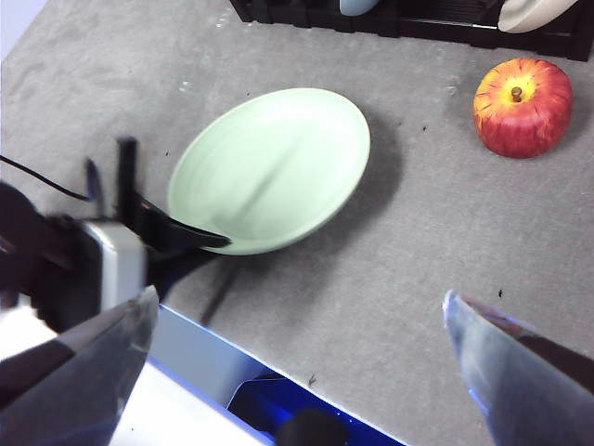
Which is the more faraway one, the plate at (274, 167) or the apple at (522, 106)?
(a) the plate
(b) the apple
(a) the plate
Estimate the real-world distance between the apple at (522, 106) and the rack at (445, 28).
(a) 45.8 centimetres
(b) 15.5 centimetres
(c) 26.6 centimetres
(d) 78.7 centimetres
(b) 15.5 centimetres
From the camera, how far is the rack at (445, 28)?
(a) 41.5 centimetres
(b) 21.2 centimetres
(a) 41.5 centimetres
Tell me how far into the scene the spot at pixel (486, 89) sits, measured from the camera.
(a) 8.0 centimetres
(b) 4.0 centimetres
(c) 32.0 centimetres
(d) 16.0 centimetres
(c) 32.0 centimetres
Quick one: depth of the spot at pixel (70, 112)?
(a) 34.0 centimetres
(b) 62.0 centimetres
(b) 62.0 centimetres
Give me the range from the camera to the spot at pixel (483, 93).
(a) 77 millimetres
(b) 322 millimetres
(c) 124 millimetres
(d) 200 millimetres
(b) 322 millimetres
